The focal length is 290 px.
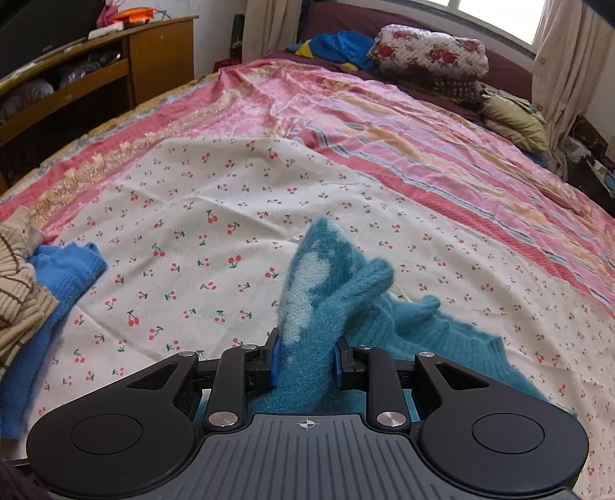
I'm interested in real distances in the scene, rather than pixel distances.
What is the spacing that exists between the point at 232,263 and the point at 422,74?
135.7 cm

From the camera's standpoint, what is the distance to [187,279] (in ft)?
0.940

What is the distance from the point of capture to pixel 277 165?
0.400 metres

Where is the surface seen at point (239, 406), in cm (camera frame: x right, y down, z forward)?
(-1.7, 3.4, 6.2)

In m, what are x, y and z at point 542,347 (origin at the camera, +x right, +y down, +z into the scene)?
(0.317, 0.110, 0.282)

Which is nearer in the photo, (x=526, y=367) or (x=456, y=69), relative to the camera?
(x=526, y=367)

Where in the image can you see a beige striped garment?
(19,281)

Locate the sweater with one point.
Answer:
(327, 304)

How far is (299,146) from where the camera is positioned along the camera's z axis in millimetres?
424

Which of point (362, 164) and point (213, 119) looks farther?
point (213, 119)

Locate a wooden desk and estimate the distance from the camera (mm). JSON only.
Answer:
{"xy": [115, 62], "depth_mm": 678}

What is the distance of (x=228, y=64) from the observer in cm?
159.5

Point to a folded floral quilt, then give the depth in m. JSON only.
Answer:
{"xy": [431, 50], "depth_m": 0.985}

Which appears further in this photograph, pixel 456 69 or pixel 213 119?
pixel 456 69

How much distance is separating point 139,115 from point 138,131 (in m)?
0.141

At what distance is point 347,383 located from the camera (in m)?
0.093

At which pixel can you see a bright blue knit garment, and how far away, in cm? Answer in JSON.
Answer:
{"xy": [65, 285], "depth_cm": 22.7}

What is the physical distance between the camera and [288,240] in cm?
33.9

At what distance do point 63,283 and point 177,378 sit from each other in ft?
0.902

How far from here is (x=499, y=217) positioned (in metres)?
0.442

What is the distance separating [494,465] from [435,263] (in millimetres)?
344

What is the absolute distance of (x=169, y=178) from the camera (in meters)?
0.385
